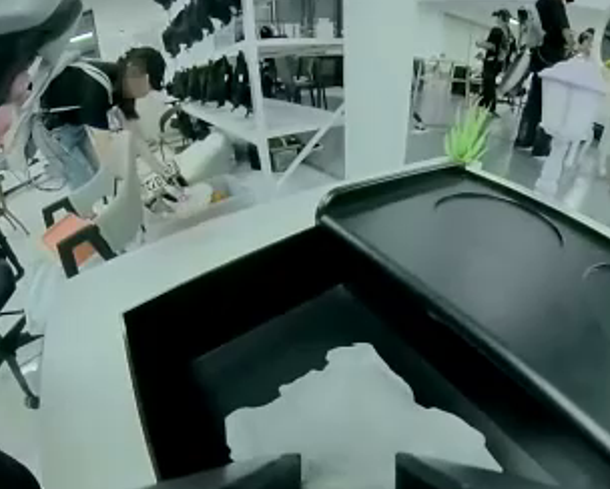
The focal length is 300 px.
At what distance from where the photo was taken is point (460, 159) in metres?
0.379

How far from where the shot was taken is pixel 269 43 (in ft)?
4.156

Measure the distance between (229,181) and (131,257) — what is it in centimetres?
186.4

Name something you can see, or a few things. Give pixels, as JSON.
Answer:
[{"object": "box floor", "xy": [245, 365]}, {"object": "paper", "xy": [352, 423]}]

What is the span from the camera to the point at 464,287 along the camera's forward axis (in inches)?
4.65

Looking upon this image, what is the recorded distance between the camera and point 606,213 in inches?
57.45

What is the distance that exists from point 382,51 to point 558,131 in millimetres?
1359

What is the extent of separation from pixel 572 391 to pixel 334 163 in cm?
216.3

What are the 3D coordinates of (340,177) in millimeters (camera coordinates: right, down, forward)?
(229, -455, 2049)

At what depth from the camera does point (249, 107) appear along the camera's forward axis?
1.407 meters

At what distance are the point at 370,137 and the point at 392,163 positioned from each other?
18.4 centimetres

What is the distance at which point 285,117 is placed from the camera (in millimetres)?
1754

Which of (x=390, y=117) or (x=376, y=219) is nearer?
(x=376, y=219)

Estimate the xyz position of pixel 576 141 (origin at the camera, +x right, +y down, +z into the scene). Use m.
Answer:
(0.273, -0.123, 0.242)

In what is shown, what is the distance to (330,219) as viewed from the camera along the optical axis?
17.1cm

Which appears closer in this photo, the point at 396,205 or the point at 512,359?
the point at 512,359

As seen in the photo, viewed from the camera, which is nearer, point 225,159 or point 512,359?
point 512,359

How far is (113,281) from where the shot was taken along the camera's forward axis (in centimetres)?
27.5
